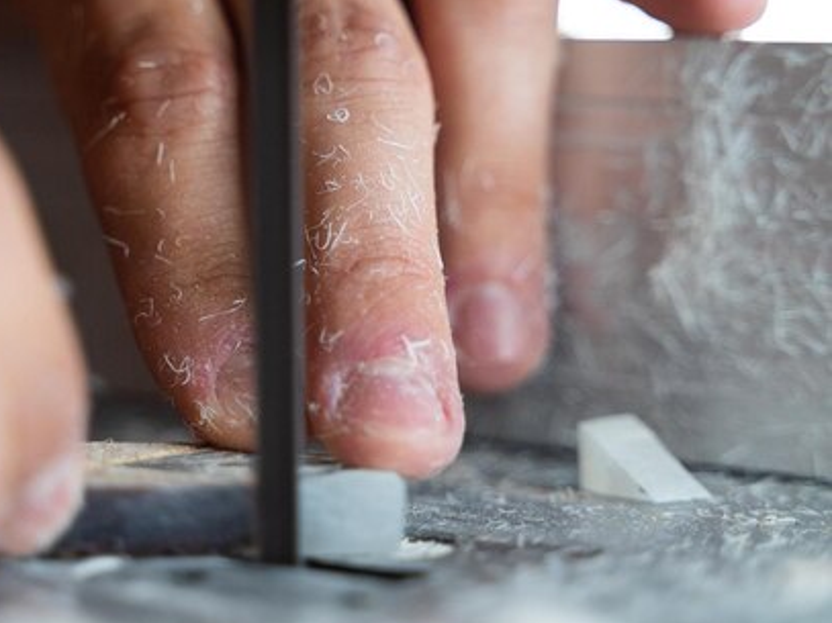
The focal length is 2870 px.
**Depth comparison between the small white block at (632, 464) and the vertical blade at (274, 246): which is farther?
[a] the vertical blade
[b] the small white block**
[b] the small white block

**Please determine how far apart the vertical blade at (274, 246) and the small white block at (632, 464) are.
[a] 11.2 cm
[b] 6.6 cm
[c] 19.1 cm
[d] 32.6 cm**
[a] 11.2 cm

